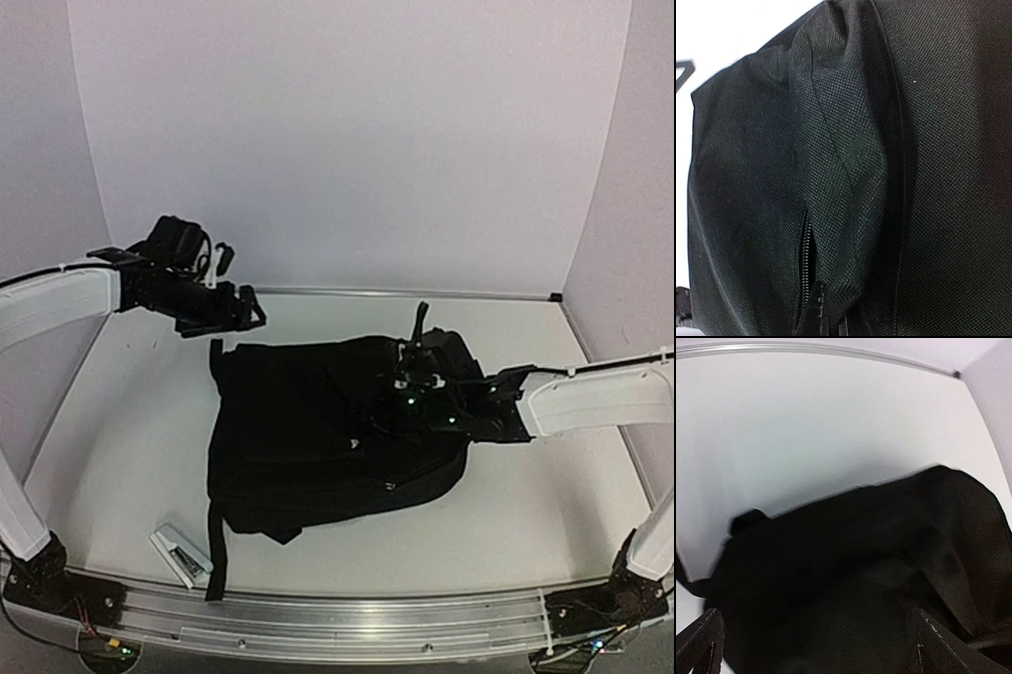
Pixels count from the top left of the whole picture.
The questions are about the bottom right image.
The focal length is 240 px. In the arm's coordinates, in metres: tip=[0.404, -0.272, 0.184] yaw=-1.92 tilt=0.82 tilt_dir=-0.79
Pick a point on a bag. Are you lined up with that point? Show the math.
Bag: at (866, 576)
Going straight down, the gripper lands at: (753, 587)
Offset right in the picture ≈ 0.062 m
Offset up in the picture ≈ 0.017 m
Picture right, in the arm's axes = (cos(yaw), sin(yaw)) = (cos(-1.92), sin(-1.92)) = (-0.342, -0.940)
Picture up, in the arm's axes = (-sin(yaw), cos(yaw)) = (0.940, -0.342)
Move = offset right × picture right + offset up × picture up = 0.062 × (-0.342, -0.940) + 0.017 × (0.940, -0.342) = (-0.005, -0.064) m
New position = tip + move = (0.404, -0.272) + (-0.005, -0.064) = (0.399, -0.336) m
Distance to move = √((-0.005)² + (-0.064)²) = 0.064 m
Lined up (within 0.02 m)? 0.064 ≥ 0.02, so no
